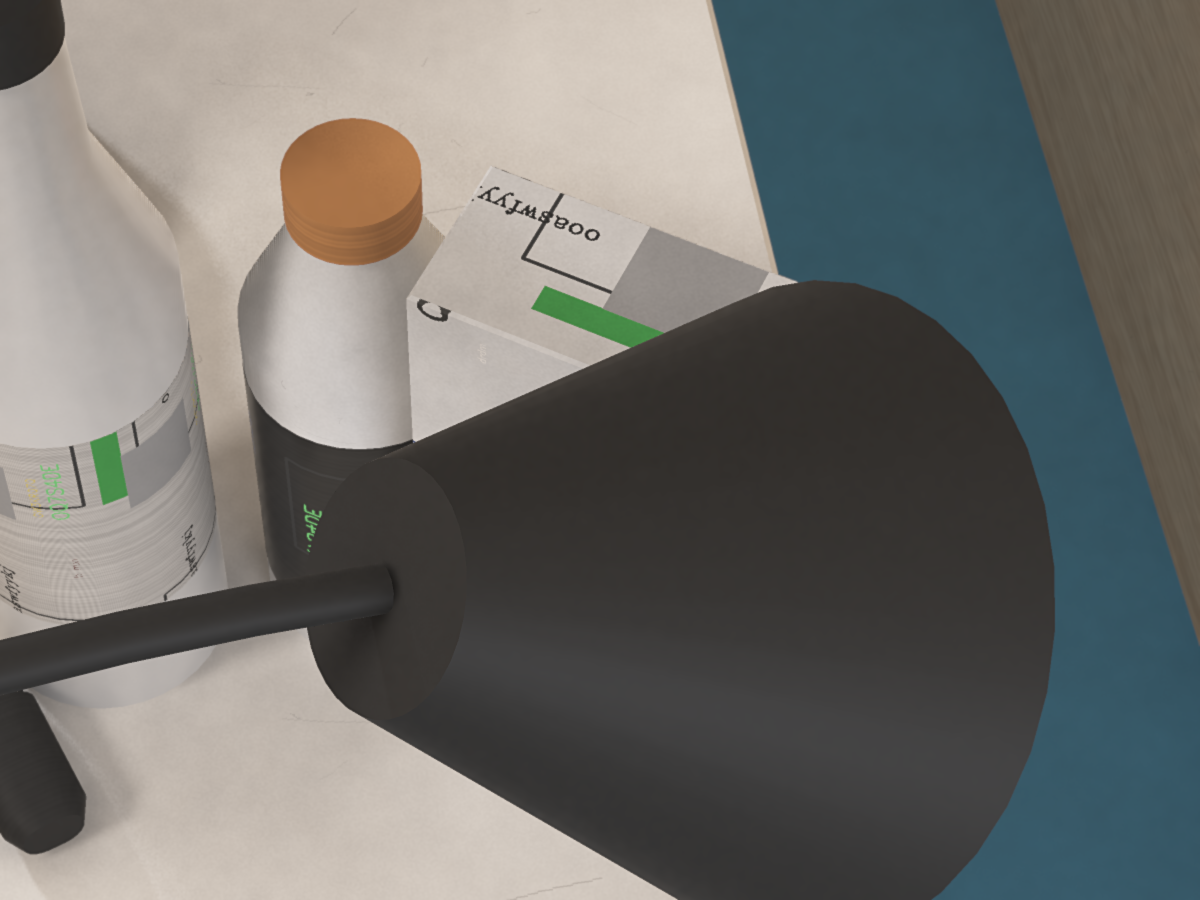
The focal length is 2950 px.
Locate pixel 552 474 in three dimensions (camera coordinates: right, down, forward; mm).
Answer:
(-7, 4, 446)

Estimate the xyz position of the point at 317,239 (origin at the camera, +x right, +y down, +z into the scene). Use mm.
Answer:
(-60, -44, 623)

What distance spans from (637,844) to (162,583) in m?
0.251

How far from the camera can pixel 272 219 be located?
81.9cm

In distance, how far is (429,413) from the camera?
62.0 cm

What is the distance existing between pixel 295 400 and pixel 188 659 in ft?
0.348

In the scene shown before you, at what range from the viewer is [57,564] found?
2.215 feet

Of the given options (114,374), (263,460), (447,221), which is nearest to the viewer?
(114,374)

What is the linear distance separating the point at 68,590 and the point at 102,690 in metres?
0.047

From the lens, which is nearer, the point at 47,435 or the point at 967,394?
the point at 967,394

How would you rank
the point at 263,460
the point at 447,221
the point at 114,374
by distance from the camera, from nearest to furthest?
the point at 114,374, the point at 263,460, the point at 447,221

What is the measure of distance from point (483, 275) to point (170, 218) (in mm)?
246

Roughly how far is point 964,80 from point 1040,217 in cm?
11.1

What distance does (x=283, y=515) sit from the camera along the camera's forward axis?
2.298 feet

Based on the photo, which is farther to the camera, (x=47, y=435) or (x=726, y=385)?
(x=47, y=435)

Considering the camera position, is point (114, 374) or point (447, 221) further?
point (447, 221)

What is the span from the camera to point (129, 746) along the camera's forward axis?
0.725 metres

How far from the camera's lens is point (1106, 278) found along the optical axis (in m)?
1.647

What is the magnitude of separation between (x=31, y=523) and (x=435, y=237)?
4.40 inches

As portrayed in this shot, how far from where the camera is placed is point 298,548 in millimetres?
707

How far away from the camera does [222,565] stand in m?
0.733

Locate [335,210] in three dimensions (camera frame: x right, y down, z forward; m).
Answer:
(-0.056, -0.050, 0.619)

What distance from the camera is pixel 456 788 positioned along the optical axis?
0.721m
